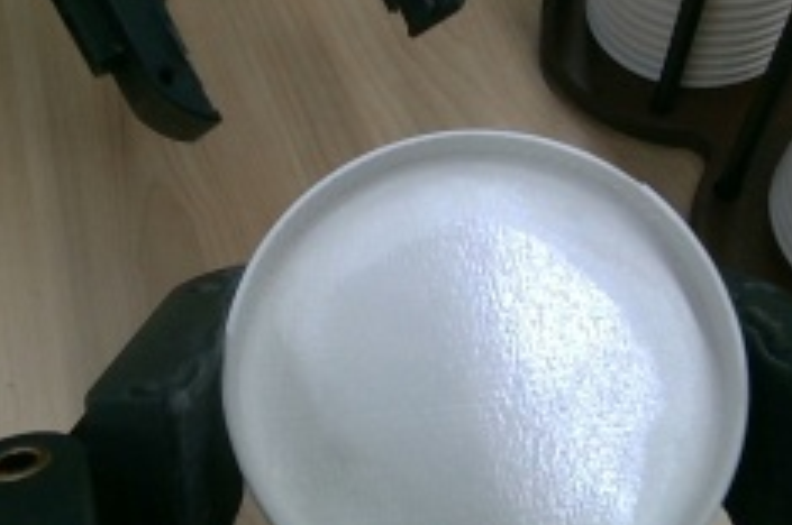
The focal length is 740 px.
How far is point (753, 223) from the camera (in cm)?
22.2
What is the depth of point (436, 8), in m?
0.165
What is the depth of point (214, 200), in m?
0.268
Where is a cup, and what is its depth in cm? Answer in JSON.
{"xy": [480, 381], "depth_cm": 7.9}
